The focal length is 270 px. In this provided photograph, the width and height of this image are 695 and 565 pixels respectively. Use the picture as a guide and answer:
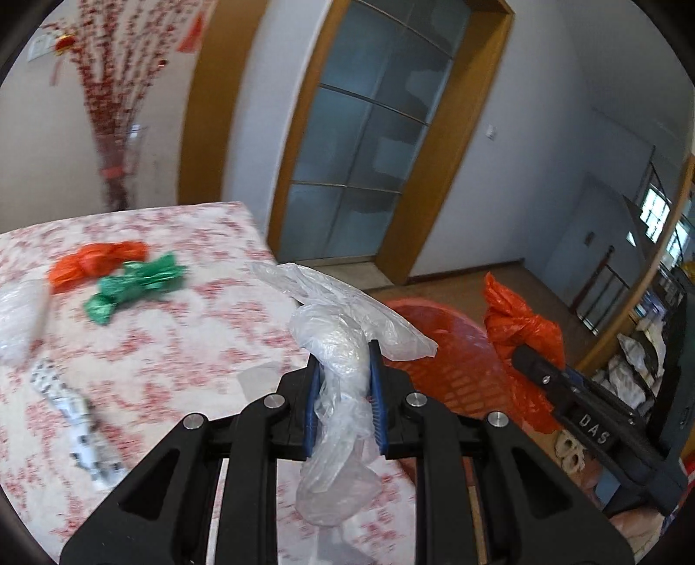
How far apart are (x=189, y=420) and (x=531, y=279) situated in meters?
4.079

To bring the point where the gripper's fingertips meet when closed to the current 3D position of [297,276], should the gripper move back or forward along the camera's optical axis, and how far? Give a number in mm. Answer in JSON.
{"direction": "forward", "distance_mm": 31}

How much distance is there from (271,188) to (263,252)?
636mm

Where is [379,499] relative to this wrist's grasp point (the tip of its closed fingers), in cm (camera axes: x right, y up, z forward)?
(2.7, -13.5, 2.8)

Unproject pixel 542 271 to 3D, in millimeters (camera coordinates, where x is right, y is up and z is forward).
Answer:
(3345, 181, 3691)

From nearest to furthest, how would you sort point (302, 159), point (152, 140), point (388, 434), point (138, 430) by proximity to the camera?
point (388, 434)
point (138, 430)
point (152, 140)
point (302, 159)

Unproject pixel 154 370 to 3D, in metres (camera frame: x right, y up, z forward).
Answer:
(-0.169, -0.078, 0.183)

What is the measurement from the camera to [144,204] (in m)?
0.676

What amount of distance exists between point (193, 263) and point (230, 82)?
0.644m

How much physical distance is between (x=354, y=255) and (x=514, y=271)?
2.495 m

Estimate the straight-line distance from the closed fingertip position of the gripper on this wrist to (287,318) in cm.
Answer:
17.3

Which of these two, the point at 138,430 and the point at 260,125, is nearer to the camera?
the point at 138,430

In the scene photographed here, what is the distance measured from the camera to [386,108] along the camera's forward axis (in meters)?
1.222

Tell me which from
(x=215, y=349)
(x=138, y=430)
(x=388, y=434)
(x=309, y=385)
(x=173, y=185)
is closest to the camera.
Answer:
(x=388, y=434)

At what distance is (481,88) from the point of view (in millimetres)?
1049

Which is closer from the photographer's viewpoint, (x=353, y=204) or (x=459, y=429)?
(x=459, y=429)

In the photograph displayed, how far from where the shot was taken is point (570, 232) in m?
3.393

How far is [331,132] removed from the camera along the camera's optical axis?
3.890ft

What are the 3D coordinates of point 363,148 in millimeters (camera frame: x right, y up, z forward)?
(95, 729, 1337)

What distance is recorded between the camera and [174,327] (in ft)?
0.745

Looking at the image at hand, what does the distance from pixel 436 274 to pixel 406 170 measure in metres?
0.879

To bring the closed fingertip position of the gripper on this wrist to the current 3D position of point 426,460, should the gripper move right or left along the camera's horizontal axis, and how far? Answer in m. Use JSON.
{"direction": "right", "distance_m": 0.020}

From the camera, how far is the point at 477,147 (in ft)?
4.416

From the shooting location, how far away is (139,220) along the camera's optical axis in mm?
341

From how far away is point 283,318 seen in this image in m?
0.289

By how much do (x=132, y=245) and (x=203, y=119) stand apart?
1.906 ft
